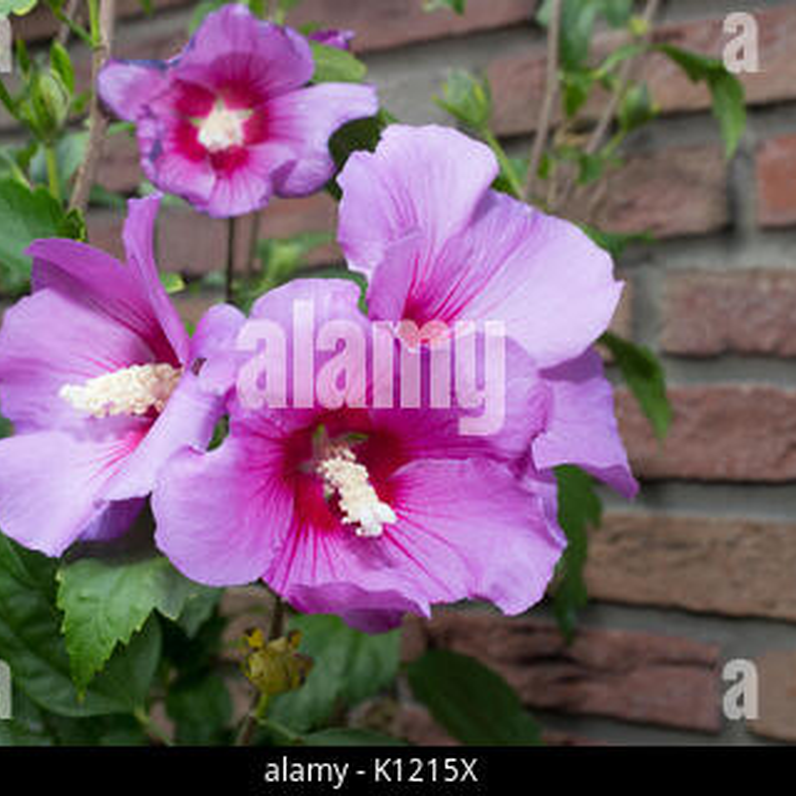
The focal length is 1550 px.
object width the purple hibiscus flower @ (361, 488) = 0.097m.
the green leaf @ (43, 638) depth value = 0.479m.
the pink hibiscus flower @ (98, 389) range from camera = 0.413m.
